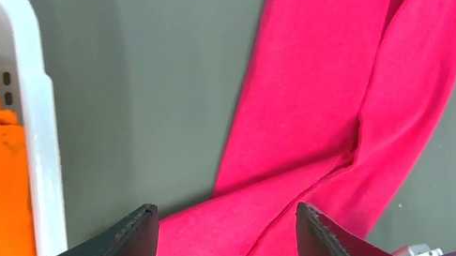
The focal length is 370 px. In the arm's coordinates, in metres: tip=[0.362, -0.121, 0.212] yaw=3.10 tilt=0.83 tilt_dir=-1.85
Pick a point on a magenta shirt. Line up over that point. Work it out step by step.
Magenta shirt: pixel (341, 81)
Where the gripper would land: (176, 172)
Gap right in the picture ≈ 0.161 m
Gap up in the picture ≈ 0.086 m
Picture right, in the arm's axes = (cos(yaw), sin(yaw)) = (cos(3.10), sin(3.10)) = (-0.999, 0.042)
Picture up, in the arm's axes = (-sin(yaw), cos(yaw)) = (-0.042, -0.999)
Move = gap right × picture right + gap up × picture up = 0.161 × (-0.999, 0.042) + 0.086 × (-0.042, -0.999) = (-0.164, -0.079) m
Goal = tip + move = (0.362, -0.121) + (-0.164, -0.079) = (0.198, -0.200) m
Length of the move = √((-0.164)² + (-0.079)²) = 0.182 m
Lined up already (within 0.02 m)? 0.182 ≥ 0.02, so no
